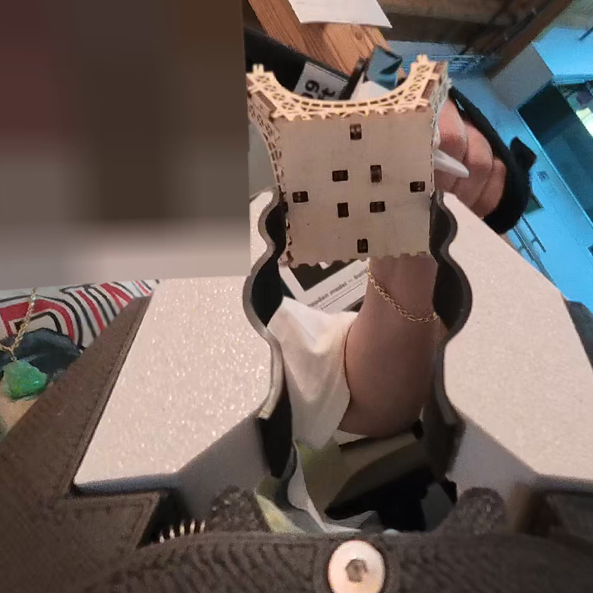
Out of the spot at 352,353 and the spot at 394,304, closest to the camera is the spot at 394,304.
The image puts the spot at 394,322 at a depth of 0.37m.
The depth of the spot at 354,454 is 0.59m.
